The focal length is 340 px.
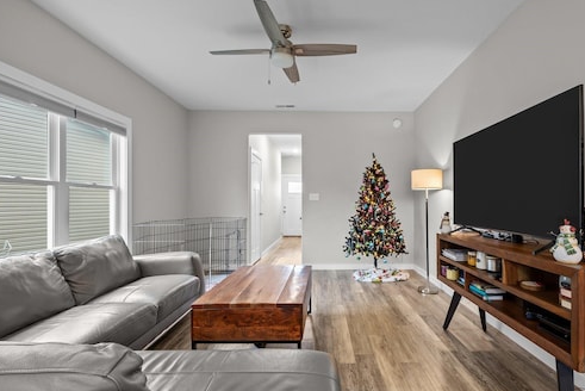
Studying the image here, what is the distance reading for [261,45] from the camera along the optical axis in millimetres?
3360

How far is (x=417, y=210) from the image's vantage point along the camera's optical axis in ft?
17.1

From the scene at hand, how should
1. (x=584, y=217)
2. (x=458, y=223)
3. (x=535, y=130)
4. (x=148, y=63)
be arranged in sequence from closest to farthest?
(x=584, y=217) < (x=535, y=130) < (x=458, y=223) < (x=148, y=63)

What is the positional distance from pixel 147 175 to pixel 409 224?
3.93 m

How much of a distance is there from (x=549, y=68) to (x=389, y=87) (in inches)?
91.9

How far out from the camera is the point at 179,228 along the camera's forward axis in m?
5.30

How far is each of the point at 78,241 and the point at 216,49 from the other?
2.24 metres

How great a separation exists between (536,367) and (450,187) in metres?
2.14

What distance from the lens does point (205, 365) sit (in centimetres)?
140

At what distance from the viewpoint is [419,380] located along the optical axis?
205 centimetres

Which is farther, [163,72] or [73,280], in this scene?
[163,72]

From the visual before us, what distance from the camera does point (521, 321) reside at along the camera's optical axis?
179cm

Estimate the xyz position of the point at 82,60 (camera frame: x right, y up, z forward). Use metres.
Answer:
(-1.90, 1.24, 3.35)

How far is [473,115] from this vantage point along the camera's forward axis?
10.6ft

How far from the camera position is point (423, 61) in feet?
11.6

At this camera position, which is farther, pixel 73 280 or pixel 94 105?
pixel 94 105

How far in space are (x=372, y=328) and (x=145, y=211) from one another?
3.15m

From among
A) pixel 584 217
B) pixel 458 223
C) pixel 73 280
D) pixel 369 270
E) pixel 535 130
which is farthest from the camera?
pixel 369 270

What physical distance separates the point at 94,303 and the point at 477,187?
2959 mm

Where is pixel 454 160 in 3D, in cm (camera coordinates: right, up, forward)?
(155, 33, 309)

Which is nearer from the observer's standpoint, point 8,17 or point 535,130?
point 535,130

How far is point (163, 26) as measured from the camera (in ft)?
10.1

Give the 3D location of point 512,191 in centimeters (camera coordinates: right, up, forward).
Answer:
(146, 3, 211)
